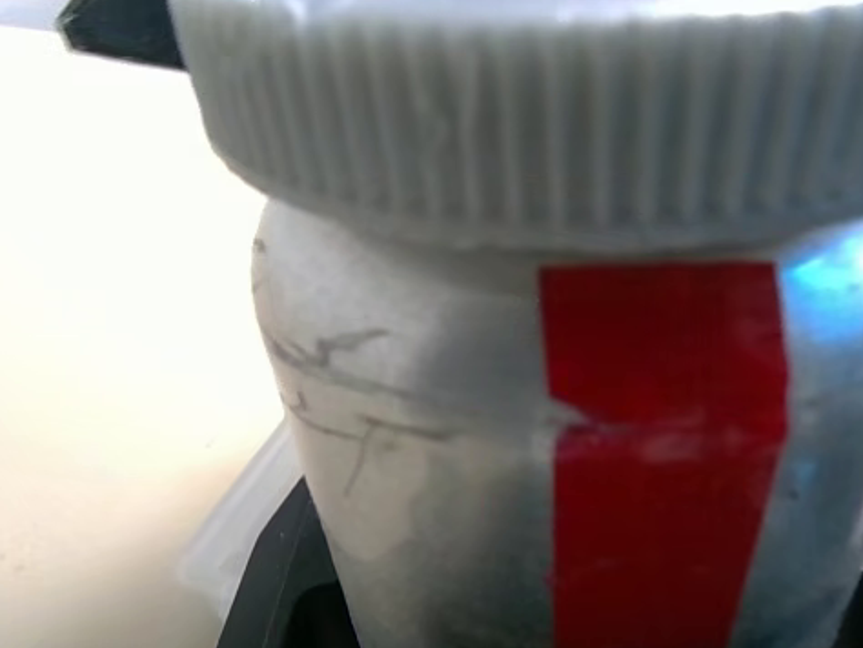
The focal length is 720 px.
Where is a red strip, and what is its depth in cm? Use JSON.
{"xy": [665, 354], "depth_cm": 5.1}
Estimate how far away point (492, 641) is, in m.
0.065
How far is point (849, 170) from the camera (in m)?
0.047
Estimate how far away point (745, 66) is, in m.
0.043
